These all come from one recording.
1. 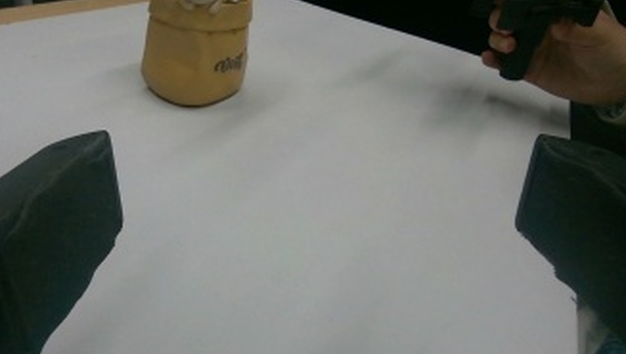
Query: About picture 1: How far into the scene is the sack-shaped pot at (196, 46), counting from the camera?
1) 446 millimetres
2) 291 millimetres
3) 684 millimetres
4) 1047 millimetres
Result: 2
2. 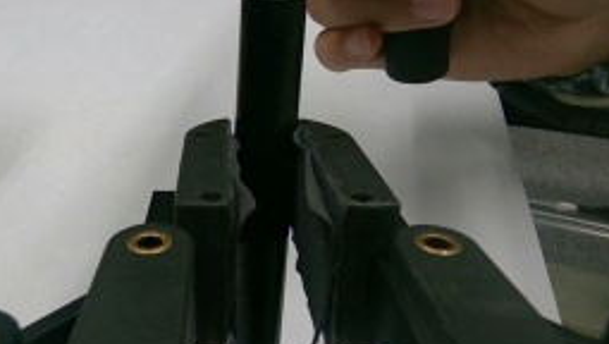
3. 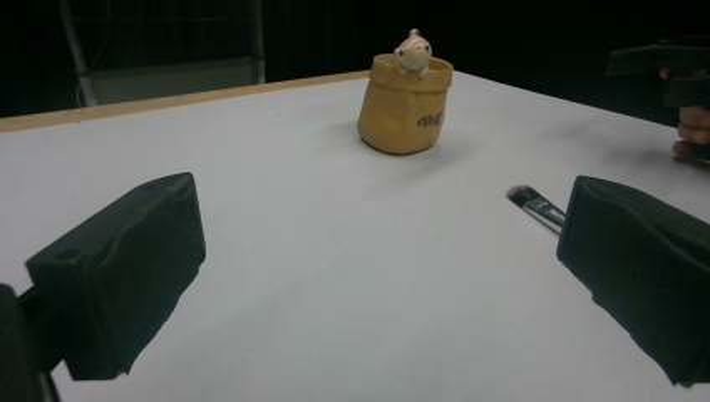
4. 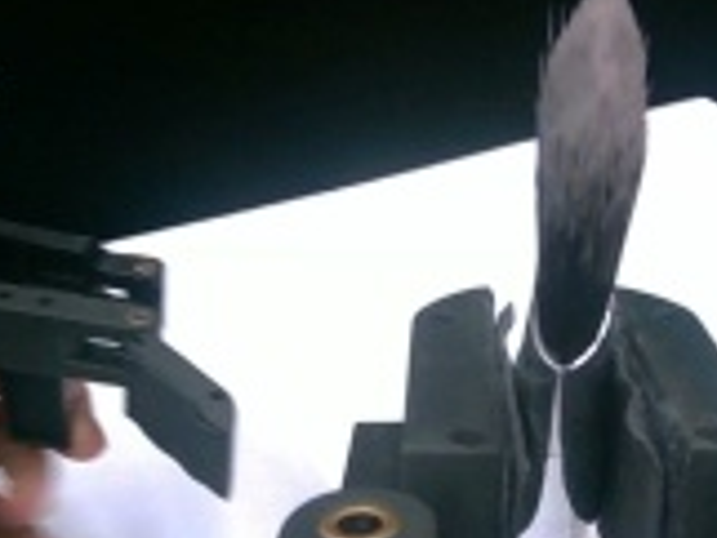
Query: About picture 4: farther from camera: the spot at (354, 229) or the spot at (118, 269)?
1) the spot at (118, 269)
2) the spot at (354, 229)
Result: 2
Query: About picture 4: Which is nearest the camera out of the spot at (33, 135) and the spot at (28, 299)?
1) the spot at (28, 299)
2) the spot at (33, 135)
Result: 1
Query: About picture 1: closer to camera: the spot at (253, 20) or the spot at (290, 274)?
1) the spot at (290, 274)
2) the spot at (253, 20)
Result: 1
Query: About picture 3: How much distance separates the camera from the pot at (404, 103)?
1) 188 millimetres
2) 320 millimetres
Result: 2
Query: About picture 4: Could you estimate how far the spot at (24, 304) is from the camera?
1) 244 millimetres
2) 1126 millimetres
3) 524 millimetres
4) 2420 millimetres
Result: 1
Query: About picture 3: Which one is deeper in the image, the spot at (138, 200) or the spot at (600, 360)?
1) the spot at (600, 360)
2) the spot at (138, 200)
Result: 1
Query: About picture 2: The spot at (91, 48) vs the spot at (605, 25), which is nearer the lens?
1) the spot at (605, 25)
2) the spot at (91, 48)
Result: 1
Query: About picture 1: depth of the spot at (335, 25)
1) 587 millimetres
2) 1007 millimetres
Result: 1
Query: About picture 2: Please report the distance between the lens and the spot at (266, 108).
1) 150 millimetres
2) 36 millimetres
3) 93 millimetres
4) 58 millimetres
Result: 3
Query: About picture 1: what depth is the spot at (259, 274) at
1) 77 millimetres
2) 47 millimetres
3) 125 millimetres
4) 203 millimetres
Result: 4
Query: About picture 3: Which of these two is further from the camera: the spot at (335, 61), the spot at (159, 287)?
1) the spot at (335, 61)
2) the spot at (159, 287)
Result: 1
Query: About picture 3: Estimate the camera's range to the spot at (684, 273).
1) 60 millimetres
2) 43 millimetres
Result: 1
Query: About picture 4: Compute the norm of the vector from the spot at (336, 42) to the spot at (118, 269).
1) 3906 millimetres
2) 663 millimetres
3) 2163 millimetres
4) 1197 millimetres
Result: 2
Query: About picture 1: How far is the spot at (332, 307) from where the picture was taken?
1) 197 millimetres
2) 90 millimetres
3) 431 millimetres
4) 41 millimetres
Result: 1
